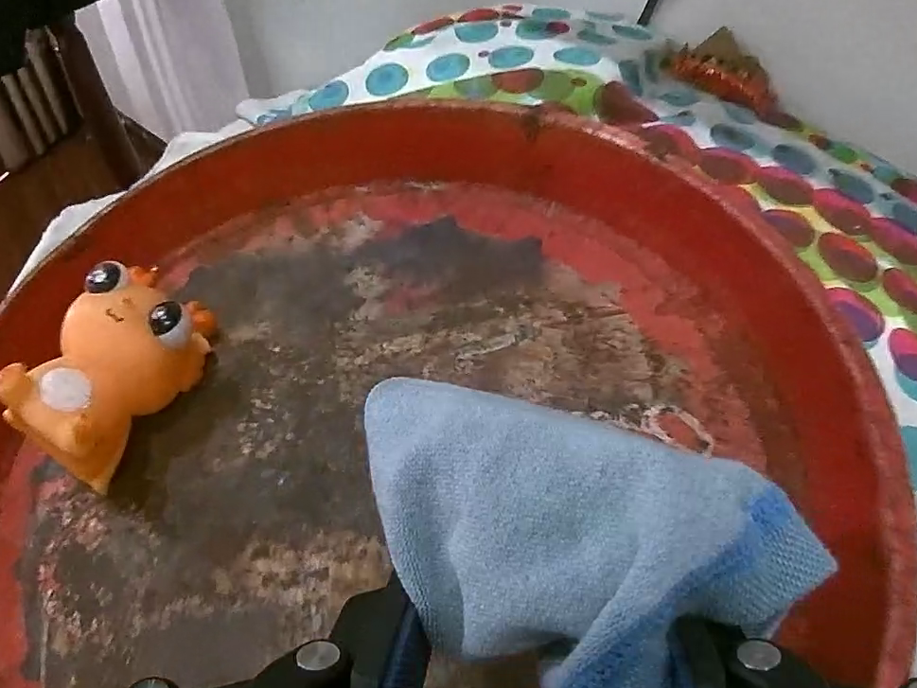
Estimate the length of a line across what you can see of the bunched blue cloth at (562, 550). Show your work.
Real size ~ 4.6 cm
Opposite edges: (498, 658), (633, 432)
Size in the image = sqrt((633 - 498)**2 + (658 - 432)**2) = 263 px
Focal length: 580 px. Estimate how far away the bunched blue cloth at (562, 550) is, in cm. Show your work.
Depth = focal length * real size / size in the image = 580 * 4.6 / 263 = 10.1 cm
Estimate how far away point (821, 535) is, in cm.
13.6
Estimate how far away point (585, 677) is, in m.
0.09
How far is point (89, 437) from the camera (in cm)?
13.0
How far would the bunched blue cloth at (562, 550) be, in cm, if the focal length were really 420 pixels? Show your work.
Depth = focal length * real size / size in the image = 420 * 4.6 / 263 = 7.3 cm
